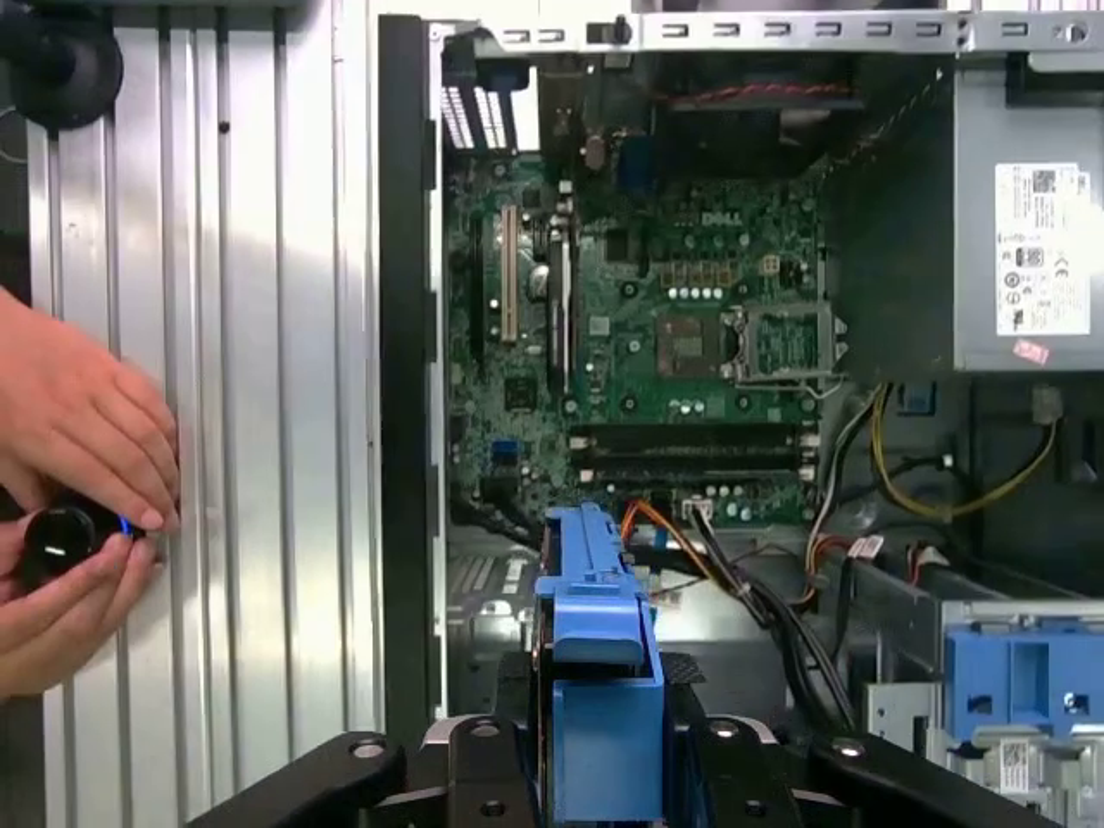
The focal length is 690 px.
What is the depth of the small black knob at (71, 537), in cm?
43.9
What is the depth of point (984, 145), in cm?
30.8
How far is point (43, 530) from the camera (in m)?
0.422
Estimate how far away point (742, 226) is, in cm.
44.8
